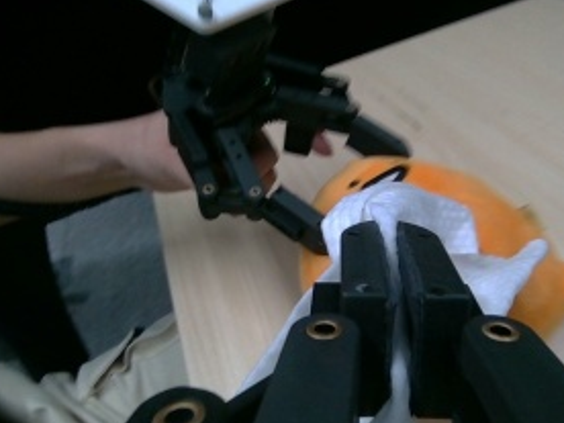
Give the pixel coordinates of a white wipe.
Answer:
(454, 221)

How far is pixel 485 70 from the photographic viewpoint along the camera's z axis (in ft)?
1.570

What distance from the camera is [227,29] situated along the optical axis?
0.226 m

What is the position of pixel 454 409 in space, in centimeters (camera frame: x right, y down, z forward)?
(3.0, 3.4, 7.2)

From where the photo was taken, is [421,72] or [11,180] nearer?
[11,180]

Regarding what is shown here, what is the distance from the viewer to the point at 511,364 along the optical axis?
0.055 m

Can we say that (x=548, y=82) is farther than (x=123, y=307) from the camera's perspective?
No

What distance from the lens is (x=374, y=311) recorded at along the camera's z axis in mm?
72

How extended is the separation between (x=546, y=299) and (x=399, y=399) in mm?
139

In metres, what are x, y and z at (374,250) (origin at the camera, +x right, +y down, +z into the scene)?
(0.019, 0.008, 0.087)

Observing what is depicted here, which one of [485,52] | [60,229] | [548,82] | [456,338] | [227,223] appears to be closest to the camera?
[456,338]

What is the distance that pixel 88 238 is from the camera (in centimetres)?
159.0

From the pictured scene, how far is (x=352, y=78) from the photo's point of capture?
1.770 feet

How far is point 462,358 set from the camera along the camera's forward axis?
6.4 centimetres

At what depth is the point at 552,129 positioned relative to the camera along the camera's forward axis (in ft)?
1.221

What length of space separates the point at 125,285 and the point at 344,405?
4.609ft

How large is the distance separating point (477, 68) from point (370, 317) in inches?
19.57

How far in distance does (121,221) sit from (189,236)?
4.267ft
